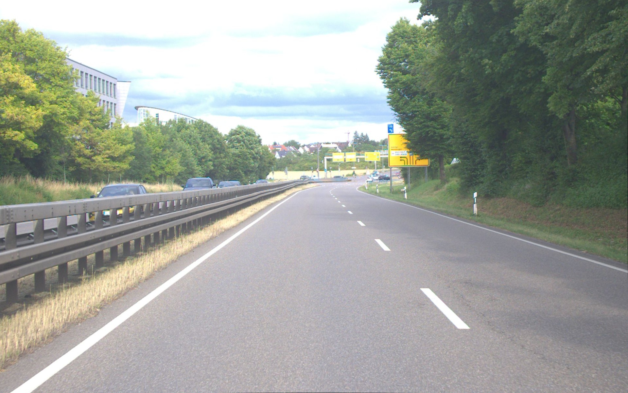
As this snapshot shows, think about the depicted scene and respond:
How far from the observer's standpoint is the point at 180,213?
26.0 metres

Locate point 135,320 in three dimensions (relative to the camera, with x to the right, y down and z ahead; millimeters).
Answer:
(-1885, 1352, 11976)

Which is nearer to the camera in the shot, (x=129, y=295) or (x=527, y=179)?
(x=129, y=295)

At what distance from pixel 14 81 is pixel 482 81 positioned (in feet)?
117

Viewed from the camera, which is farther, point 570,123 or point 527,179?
point 527,179

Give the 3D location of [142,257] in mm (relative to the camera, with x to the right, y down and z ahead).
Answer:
(-3140, 1190, 20712)

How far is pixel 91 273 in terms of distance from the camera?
16899 millimetres

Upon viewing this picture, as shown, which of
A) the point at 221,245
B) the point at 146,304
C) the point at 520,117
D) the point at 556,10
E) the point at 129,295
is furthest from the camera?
the point at 520,117

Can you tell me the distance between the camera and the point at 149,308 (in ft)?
43.0

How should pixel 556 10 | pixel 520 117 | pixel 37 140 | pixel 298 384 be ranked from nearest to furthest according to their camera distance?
pixel 298 384 → pixel 556 10 → pixel 520 117 → pixel 37 140

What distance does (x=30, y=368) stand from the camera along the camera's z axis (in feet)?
29.4

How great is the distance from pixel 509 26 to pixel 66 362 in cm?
3939

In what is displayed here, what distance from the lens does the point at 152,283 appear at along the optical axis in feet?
52.5

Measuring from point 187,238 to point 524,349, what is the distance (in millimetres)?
16705

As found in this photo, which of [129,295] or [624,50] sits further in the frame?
[624,50]

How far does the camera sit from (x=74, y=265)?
1558cm

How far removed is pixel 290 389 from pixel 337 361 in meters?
1.39

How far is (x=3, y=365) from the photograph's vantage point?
8.78 m

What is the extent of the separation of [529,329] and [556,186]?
3923 cm

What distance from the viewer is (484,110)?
5847 centimetres

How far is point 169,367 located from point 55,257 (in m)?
4.74

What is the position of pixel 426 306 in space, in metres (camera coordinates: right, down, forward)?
(1.36, 1.34, 13.31)

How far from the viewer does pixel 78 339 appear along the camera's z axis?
10.5 meters
